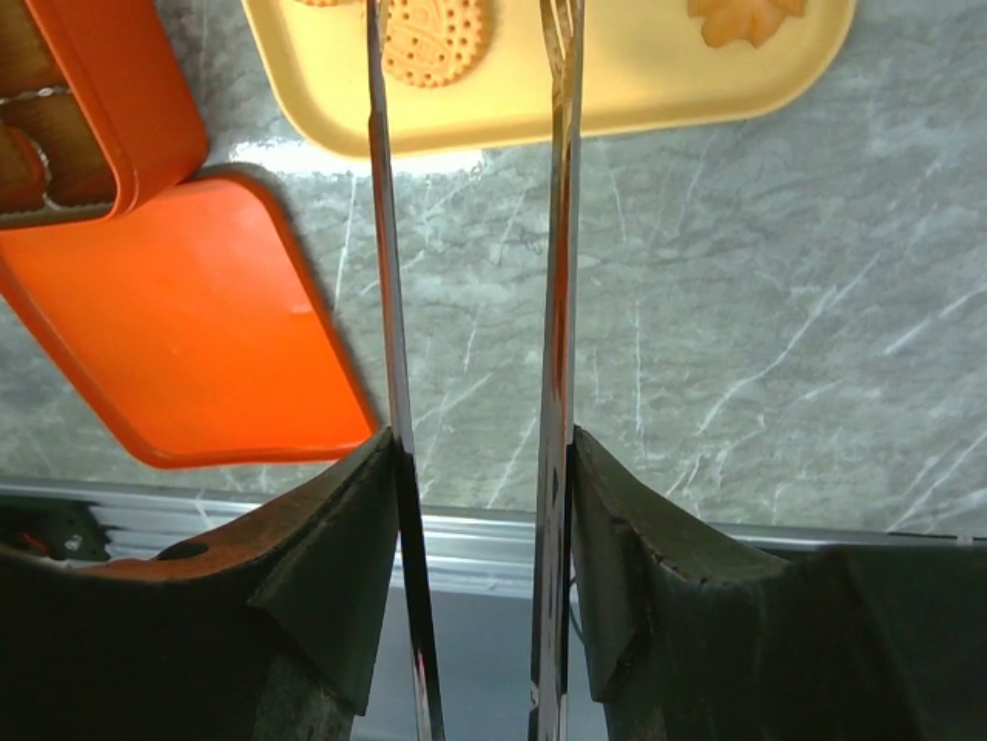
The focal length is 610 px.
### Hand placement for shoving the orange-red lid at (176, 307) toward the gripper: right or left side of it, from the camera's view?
Left

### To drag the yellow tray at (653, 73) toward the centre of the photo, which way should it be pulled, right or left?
Left

